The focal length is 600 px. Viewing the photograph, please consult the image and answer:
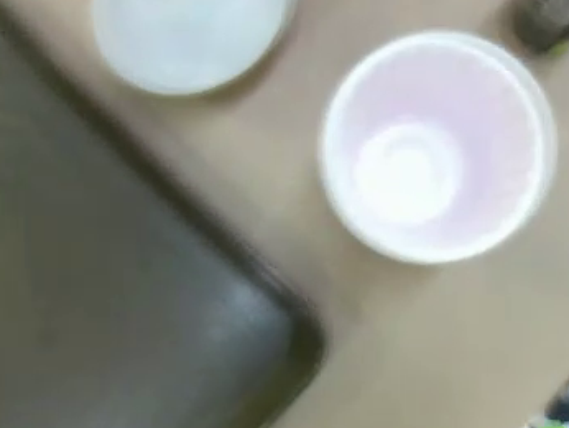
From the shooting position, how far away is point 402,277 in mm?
350

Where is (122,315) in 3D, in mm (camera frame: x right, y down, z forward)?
(-101, 62, 358)

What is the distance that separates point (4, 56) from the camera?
372 mm

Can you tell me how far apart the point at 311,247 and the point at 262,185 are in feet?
0.156

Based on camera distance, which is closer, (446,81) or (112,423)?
(446,81)

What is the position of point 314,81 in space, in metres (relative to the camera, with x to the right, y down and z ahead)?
(0.018, -0.081, 0.358)

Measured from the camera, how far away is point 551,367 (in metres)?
0.341

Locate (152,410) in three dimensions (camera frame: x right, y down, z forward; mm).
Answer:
(-85, 122, 355)

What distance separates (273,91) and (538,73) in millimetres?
168

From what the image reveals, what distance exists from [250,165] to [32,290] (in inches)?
6.43

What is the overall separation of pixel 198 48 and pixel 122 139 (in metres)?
0.074

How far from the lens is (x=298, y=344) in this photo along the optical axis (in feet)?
1.139

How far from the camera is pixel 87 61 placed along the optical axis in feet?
1.213

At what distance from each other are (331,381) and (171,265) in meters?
0.119

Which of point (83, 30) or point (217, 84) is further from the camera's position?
point (83, 30)

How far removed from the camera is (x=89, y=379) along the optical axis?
0.357m

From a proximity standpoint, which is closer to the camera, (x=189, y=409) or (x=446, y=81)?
(x=446, y=81)

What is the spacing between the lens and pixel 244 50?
0.360 metres

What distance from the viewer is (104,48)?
35.8cm

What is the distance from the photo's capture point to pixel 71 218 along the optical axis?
36.3 cm

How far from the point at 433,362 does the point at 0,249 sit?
0.286 meters
